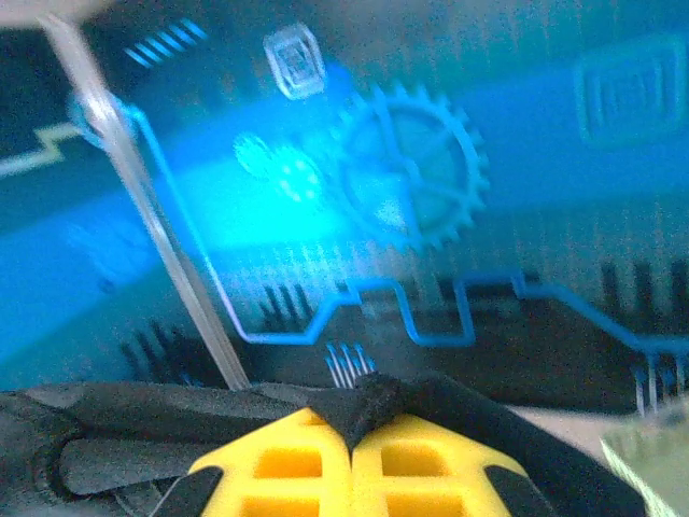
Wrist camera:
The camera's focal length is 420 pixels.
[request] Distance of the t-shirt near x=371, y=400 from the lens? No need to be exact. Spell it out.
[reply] Eight centimetres.
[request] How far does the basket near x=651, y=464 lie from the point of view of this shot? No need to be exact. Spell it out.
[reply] Sixty-three centimetres.
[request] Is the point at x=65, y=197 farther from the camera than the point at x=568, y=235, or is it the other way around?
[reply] The point at x=65, y=197.
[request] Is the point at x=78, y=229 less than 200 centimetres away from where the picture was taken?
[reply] Yes.
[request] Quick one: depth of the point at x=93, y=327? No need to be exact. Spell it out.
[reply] Eighty-six centimetres.
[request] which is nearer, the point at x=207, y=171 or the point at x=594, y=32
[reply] The point at x=594, y=32.
